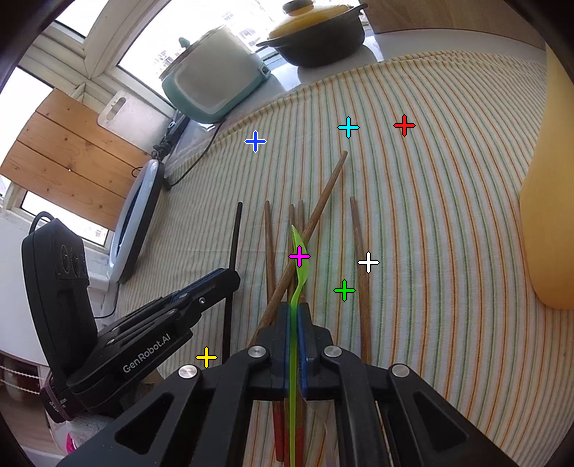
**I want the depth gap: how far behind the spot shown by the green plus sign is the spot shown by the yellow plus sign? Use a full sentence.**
The depth of the spot shown by the yellow plus sign minus the depth of the spot shown by the green plus sign comes out to 4.0 centimetres.

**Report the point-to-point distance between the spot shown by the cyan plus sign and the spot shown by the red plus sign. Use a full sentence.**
The estimated distance from the spot shown by the red plus sign to the spot shown by the cyan plus sign is 5.4 centimetres.

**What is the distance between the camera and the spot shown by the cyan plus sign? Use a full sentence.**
Judging by eye, the spot shown by the cyan plus sign is 18.1 centimetres from the camera.

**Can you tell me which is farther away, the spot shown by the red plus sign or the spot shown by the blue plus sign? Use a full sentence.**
Checking the spot shown by the red plus sign against the spot shown by the blue plus sign, the farther from the camera turns out to be the spot shown by the blue plus sign.

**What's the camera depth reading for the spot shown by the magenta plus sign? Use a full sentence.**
The spot shown by the magenta plus sign has a depth from the camera of 14.0 centimetres.

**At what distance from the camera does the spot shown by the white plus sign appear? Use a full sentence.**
The photo places the spot shown by the white plus sign at a depth of 13.7 centimetres.

